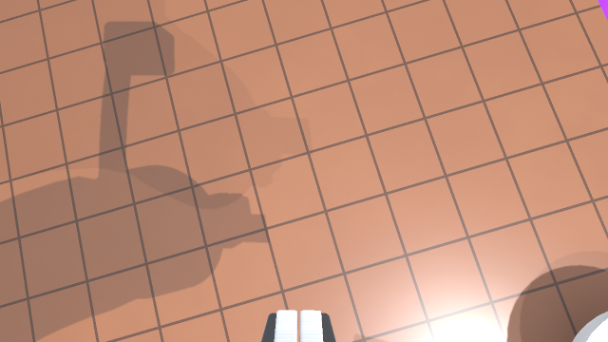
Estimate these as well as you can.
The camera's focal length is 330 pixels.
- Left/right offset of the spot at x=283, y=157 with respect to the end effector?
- 10 millimeters left
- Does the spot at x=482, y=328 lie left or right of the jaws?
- right
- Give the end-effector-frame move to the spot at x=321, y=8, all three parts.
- 15 millimeters right, 109 millimeters up and 164 millimeters forward
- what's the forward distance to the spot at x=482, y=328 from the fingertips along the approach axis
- ~59 millimeters
